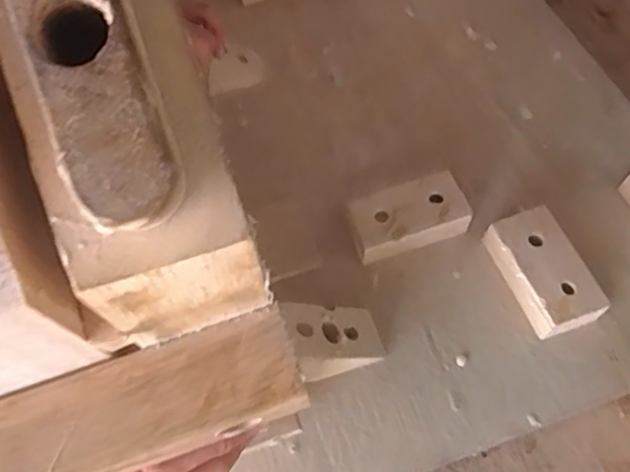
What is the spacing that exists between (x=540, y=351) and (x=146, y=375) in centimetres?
30.6

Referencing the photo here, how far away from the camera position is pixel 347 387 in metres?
0.363

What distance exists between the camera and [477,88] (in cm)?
47.1

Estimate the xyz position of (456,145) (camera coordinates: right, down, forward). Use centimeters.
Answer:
(10.6, -6.9, 44.9)

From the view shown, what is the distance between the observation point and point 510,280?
38.6 centimetres

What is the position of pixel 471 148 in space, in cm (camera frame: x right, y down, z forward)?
(11.6, -6.6, 44.6)

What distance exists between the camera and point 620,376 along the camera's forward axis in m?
0.363

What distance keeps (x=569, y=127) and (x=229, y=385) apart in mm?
407

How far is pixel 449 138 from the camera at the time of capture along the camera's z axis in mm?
452

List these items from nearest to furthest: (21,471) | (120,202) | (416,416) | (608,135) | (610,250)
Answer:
(120,202) → (21,471) → (416,416) → (610,250) → (608,135)

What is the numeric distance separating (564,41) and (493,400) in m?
0.309

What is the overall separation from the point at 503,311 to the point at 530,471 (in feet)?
0.319

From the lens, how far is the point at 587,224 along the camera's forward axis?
418 mm

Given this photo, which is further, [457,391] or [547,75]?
[547,75]

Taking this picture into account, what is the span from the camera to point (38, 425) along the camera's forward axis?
0.120 m

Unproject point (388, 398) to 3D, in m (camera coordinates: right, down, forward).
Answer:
(0.043, 0.096, 0.360)

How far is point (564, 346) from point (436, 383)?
0.083 m

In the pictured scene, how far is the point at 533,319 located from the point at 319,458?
0.156 m

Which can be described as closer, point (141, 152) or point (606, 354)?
point (141, 152)

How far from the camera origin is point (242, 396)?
4.80 inches

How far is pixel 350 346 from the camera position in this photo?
1.152 feet

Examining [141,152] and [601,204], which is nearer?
[141,152]

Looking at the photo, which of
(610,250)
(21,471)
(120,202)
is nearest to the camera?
(120,202)
